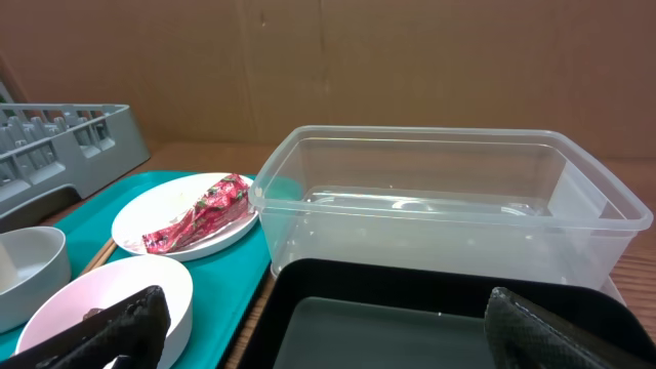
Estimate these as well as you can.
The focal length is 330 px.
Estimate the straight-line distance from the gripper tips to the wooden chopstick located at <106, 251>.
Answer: 15.6 inches
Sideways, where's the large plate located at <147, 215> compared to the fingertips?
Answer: left: 9.5 inches
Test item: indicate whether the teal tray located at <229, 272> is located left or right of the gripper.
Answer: left
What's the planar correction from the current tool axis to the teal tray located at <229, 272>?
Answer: left: 4.1 inches, down: 6.5 inches
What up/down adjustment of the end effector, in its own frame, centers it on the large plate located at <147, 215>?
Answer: down: 6.0 inches
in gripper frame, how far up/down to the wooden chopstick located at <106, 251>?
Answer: down: 6.5 inches
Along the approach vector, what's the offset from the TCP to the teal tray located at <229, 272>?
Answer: 8.4 inches
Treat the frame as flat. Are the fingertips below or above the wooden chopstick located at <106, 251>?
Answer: below
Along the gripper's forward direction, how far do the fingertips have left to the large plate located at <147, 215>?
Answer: 12.3 inches
